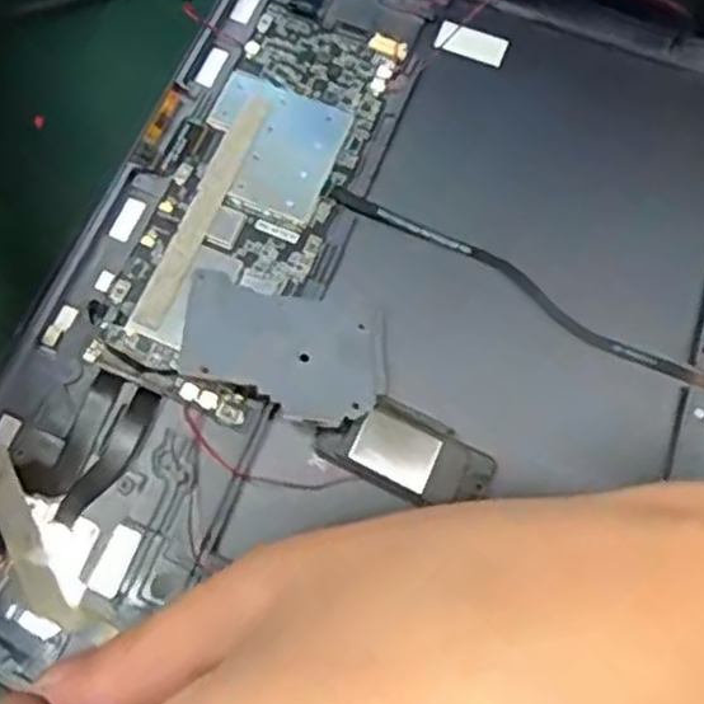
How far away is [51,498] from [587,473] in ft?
0.422

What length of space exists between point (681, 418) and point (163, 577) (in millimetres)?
129

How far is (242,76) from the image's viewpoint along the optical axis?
23.8 cm

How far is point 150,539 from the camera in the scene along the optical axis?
196 millimetres

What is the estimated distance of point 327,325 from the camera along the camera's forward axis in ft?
0.705

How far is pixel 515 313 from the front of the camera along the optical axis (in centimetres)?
24.1

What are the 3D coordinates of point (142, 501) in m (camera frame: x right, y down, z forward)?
(-0.049, 0.035, 0.199)

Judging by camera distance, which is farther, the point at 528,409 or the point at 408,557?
the point at 528,409

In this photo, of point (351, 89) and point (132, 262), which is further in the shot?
point (351, 89)

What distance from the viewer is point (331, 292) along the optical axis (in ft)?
0.724

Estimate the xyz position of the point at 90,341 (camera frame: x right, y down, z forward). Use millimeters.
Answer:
(-66, -3, 208)

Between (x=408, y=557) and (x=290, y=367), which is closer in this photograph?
(x=408, y=557)

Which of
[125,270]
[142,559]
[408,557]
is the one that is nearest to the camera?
[408,557]

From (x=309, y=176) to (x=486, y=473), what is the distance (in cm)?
8.8

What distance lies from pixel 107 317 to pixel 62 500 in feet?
0.150

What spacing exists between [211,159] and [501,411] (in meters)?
0.102

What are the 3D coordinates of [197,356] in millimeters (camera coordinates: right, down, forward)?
(-37, 1, 200)

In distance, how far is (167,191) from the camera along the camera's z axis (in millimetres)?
225

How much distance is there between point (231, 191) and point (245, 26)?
2.35 inches

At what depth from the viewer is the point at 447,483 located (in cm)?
20.7

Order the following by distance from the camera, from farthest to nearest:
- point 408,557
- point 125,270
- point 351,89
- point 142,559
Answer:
point 351,89 → point 125,270 → point 142,559 → point 408,557

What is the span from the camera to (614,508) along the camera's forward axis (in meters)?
0.147

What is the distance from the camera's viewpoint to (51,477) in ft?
0.649
